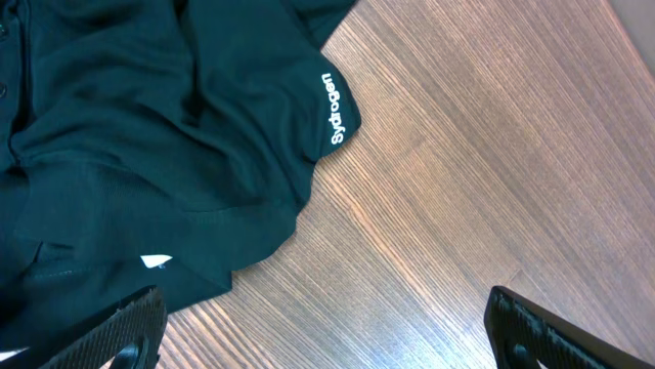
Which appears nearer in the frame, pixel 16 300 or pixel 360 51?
pixel 16 300

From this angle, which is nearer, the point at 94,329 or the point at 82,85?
the point at 94,329

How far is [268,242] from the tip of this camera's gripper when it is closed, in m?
0.13

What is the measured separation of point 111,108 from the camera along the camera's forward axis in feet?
0.64

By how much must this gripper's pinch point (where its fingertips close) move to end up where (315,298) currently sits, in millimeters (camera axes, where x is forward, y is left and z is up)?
(174, 9, -58)

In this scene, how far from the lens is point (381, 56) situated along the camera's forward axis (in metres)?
0.29

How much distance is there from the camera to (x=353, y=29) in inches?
11.15

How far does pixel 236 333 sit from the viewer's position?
0.25 meters

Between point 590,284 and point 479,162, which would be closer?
point 479,162

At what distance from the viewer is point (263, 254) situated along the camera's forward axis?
0.22 meters

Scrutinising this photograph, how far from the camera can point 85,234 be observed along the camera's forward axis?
188 mm

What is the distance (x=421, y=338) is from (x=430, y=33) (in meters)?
0.28

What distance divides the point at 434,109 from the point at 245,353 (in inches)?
10.20

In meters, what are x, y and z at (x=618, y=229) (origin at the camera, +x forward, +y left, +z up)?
(0.359, -0.317, -0.048)

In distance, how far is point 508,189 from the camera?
321 mm

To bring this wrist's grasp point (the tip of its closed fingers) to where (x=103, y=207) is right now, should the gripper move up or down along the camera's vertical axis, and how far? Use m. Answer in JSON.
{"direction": "up", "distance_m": 0.021}

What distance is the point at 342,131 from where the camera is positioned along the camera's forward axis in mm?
247

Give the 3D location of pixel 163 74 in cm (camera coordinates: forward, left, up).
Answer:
(20.5, 10.2, 6.9)

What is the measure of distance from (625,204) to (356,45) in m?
0.34

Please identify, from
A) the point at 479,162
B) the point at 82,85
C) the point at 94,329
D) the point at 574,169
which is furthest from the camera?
the point at 574,169

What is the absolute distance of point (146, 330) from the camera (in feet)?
0.28

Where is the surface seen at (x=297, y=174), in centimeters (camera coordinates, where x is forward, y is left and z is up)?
(24.4, 2.3, 0.8)

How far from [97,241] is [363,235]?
7.35 inches

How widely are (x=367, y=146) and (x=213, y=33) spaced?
145 millimetres

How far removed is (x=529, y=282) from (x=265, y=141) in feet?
0.95

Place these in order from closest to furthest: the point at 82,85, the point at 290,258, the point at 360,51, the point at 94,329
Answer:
the point at 94,329
the point at 82,85
the point at 290,258
the point at 360,51

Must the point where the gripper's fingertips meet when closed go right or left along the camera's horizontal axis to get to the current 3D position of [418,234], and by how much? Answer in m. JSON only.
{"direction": "right", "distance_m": 0.081}
